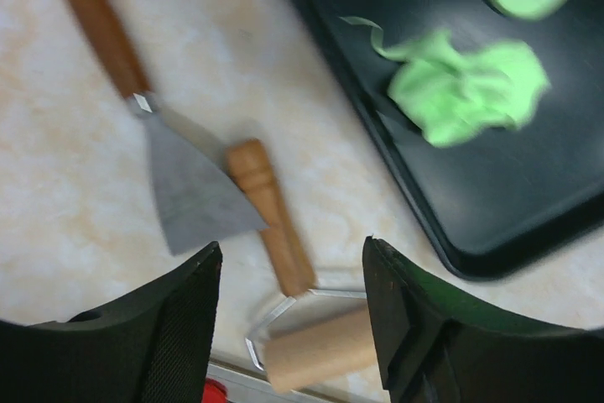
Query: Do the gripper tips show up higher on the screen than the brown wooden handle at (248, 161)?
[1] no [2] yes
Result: [1] no
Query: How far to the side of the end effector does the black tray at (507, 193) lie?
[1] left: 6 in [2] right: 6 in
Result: [2] right: 6 in
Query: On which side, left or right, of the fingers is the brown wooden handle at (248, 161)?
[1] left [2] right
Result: [1] left
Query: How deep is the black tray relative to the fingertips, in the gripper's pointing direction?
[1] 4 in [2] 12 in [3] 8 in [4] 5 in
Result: [1] 4 in
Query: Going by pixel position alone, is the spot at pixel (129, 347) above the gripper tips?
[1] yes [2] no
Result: [2] no
